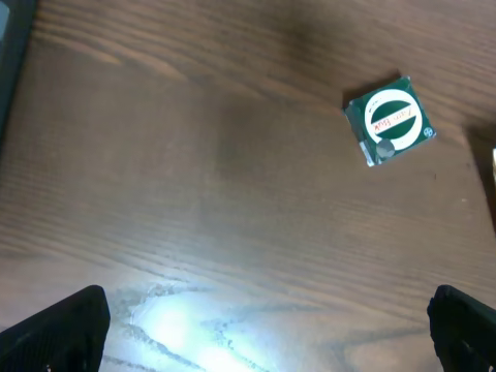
Query: Teleop here, how wide is the green packet so I can set the jaws? Report lengths in millimetres.
Result: 65 millimetres.
